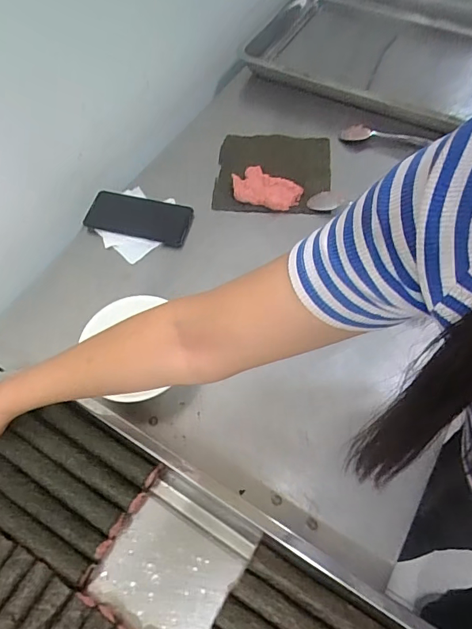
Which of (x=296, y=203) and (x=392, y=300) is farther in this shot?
(x=296, y=203)

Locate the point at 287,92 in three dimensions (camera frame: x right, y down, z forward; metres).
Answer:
(0.101, -0.437, 0.867)

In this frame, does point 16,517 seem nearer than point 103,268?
Yes

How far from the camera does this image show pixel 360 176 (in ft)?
2.425

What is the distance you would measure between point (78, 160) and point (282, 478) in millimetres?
567

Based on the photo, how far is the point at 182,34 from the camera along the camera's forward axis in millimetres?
791

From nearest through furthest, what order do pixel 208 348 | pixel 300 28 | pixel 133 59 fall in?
pixel 208 348
pixel 133 59
pixel 300 28

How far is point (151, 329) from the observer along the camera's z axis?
36.4 centimetres

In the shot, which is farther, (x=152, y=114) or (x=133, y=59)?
(x=152, y=114)

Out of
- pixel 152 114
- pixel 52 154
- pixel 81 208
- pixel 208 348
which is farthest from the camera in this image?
pixel 152 114

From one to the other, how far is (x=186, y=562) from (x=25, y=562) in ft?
0.551

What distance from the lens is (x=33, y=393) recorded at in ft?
1.390

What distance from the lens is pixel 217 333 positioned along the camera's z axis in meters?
0.333

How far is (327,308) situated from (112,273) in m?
0.481

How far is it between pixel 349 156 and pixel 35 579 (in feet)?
2.448

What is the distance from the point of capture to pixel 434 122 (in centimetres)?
80.4

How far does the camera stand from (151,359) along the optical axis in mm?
370

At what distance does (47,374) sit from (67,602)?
24.0 centimetres

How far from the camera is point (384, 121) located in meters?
0.794

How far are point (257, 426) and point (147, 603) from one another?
8.79 inches

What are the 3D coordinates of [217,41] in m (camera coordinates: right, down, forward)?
(-0.037, -0.552, 0.891)

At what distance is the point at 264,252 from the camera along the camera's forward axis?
685mm

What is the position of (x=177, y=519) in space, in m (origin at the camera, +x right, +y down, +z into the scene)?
(-0.068, 0.235, 0.506)
